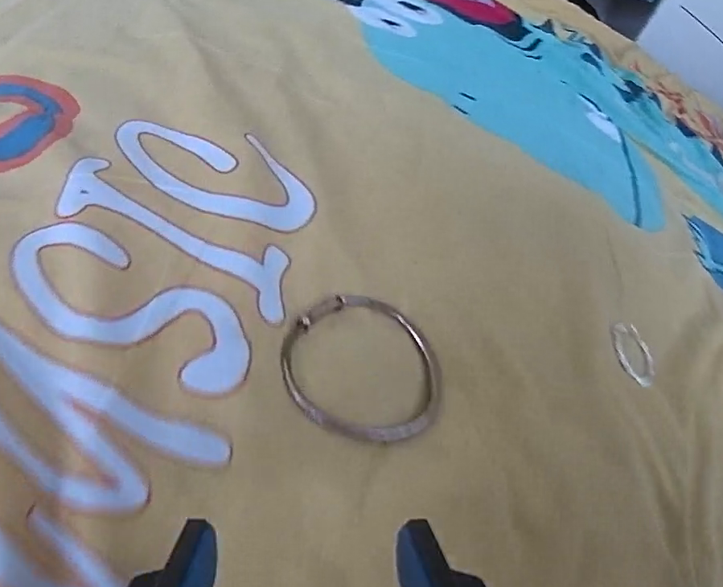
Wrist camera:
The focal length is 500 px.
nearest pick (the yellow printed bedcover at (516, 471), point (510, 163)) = yellow printed bedcover at (516, 471)
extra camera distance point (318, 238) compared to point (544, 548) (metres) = 0.057
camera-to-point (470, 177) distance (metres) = 0.306
